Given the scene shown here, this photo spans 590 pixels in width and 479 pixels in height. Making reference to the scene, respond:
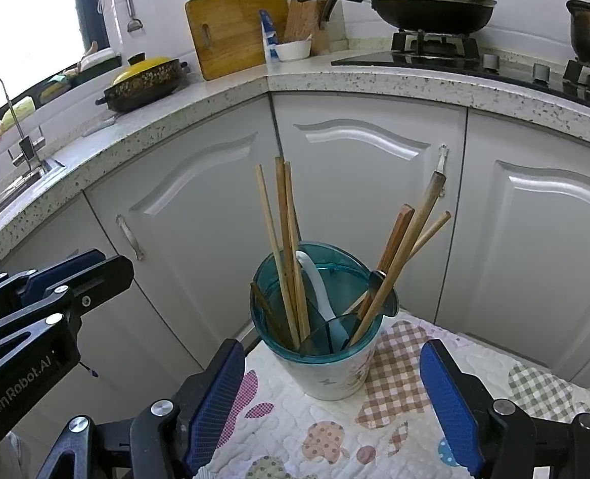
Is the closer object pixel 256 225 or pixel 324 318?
pixel 324 318

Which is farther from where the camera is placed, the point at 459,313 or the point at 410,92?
the point at 459,313

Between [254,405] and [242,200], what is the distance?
51.6 centimetres

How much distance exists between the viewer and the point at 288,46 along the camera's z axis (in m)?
0.822

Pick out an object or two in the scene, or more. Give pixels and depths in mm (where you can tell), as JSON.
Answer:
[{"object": "white spoon", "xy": [315, 281], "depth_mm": 310}, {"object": "teal-rimmed utensil cup", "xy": [325, 364], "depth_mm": 241}, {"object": "sink", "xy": [14, 192]}, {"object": "patchwork quilted cloth", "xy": [325, 473], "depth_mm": 250}]

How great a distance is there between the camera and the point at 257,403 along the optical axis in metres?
0.330

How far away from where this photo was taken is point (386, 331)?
37.4 centimetres

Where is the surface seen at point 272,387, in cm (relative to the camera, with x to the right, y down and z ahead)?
(-3.0, 17.7, 34.4)

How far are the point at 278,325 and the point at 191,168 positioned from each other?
1.414 feet

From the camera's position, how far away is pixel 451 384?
8.3 centimetres

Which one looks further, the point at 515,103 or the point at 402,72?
the point at 402,72

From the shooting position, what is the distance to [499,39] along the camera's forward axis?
0.660m

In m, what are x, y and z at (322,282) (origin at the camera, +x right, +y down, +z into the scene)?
(0.030, 0.046, 0.330)

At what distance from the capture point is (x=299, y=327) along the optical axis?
32.1cm

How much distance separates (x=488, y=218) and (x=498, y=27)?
0.687 meters

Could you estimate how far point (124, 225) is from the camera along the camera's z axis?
0.519m

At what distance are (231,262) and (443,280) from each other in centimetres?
52.7

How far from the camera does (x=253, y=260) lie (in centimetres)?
84.8
